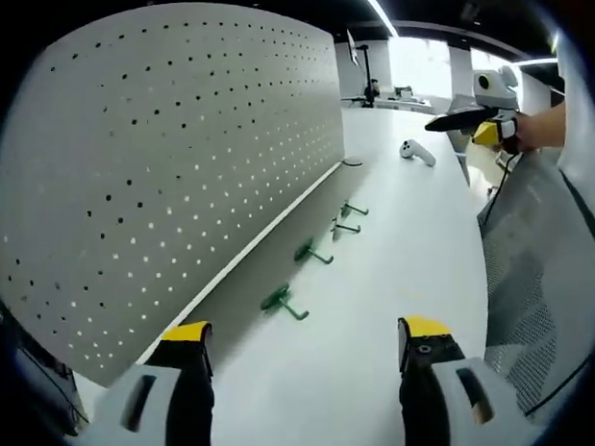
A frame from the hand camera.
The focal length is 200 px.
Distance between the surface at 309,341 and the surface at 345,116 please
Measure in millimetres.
1395 mm
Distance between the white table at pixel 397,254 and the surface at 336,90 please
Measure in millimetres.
415 mm
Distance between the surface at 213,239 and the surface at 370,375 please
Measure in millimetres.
239 mm
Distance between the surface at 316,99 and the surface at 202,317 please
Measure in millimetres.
436 mm
